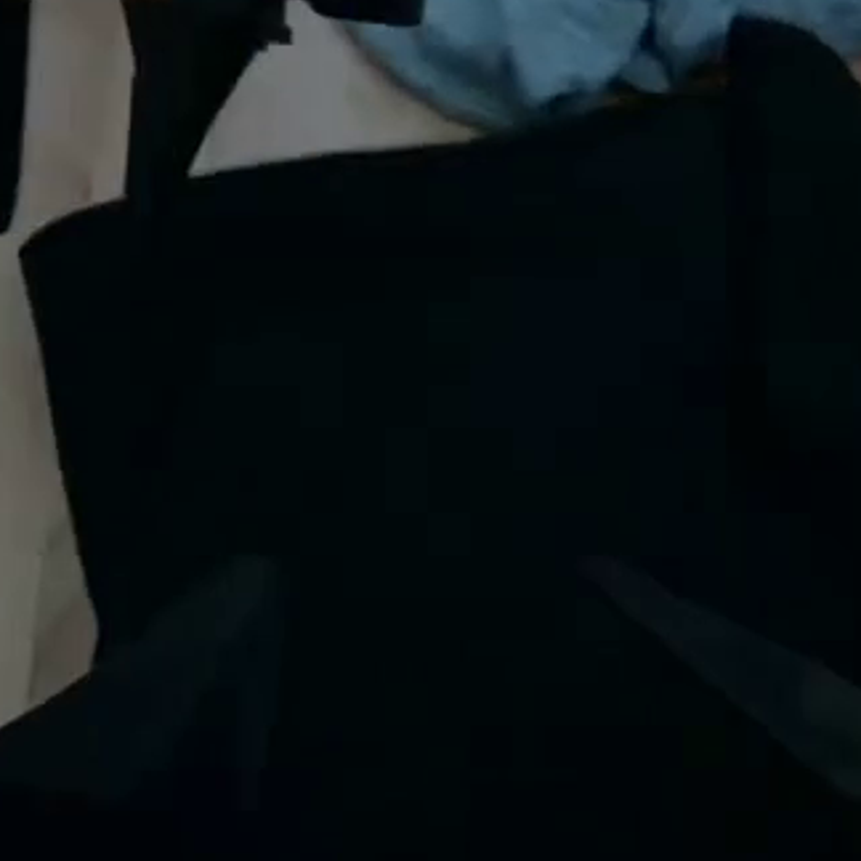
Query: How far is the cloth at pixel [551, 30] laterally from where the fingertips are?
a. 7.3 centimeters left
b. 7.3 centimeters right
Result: b.
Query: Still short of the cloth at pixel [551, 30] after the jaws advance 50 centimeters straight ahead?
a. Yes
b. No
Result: b.
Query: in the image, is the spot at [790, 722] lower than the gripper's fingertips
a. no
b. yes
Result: b.
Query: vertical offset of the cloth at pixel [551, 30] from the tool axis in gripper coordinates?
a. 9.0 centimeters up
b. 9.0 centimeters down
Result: a.
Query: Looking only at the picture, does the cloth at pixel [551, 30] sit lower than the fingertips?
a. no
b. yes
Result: a.
